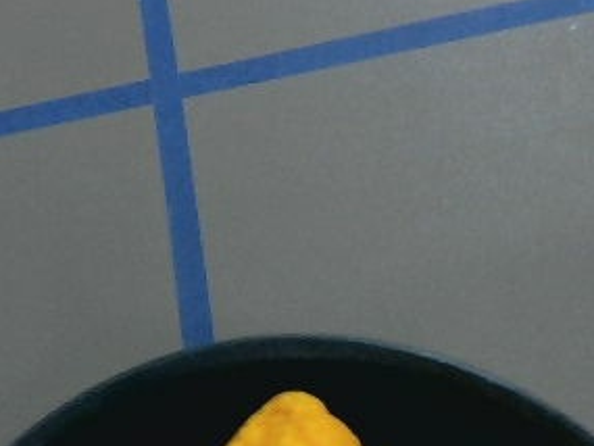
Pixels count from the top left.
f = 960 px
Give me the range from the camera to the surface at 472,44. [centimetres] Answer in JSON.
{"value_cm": 32}

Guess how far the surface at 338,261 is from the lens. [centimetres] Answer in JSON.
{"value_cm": 30}

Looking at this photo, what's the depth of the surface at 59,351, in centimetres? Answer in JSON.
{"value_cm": 30}

